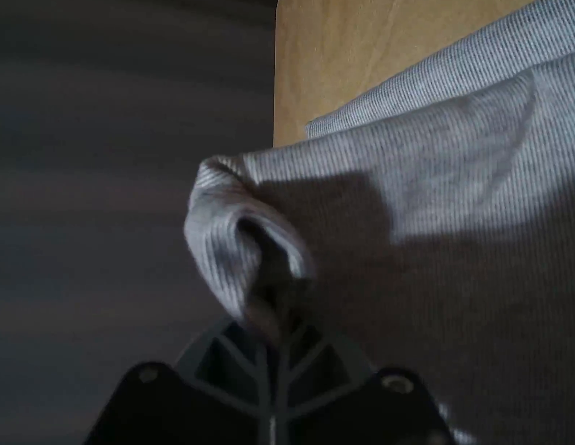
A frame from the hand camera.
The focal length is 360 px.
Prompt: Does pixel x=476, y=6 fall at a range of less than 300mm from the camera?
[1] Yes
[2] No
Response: 1

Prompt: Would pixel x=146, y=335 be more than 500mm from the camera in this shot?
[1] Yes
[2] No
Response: 1

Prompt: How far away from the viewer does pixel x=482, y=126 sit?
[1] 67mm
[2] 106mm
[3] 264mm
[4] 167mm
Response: 2

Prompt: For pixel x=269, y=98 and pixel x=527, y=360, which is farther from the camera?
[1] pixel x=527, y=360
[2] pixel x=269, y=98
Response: 2

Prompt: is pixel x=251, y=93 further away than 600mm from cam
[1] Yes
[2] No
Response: 1

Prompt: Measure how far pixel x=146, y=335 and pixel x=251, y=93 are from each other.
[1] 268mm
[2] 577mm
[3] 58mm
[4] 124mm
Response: 2

